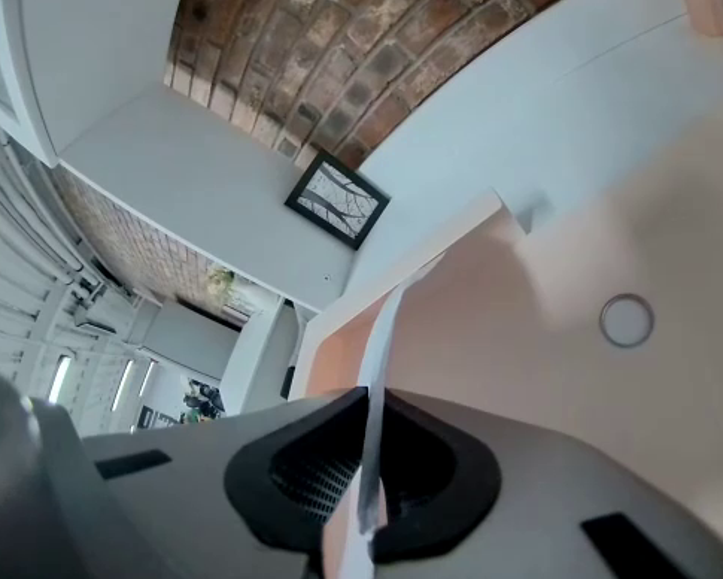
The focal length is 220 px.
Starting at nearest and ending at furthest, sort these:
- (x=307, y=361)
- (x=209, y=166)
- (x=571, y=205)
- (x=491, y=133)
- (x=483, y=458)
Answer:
1. (x=483, y=458)
2. (x=571, y=205)
3. (x=307, y=361)
4. (x=491, y=133)
5. (x=209, y=166)

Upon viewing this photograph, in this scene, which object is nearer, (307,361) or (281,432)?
(281,432)

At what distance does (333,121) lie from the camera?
0.36m

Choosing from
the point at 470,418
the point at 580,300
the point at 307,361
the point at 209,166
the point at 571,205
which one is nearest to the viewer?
the point at 470,418

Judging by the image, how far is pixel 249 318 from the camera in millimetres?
1616

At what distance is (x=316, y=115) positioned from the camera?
0.36m

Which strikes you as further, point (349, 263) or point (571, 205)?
point (349, 263)

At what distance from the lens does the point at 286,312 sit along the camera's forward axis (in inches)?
35.18

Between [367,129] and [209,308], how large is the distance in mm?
2017

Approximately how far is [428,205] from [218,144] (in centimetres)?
35.8

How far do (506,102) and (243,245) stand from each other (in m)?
0.41

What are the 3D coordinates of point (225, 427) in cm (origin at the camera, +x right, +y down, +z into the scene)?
(-4.7, 4.8, 6.5)

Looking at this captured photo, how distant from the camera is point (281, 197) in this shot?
35.3 cm

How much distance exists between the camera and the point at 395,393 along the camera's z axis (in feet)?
0.33

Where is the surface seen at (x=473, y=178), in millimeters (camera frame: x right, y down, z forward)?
(130, -130, 228)

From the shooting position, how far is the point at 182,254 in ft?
3.33

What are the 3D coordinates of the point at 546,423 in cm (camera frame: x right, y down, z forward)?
(9.4, 7.0, 8.6)

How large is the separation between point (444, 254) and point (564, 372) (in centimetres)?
9.6

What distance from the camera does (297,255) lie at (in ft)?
1.13

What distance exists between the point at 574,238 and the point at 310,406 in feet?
0.59

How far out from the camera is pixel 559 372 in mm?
92

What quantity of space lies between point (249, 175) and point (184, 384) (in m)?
4.72
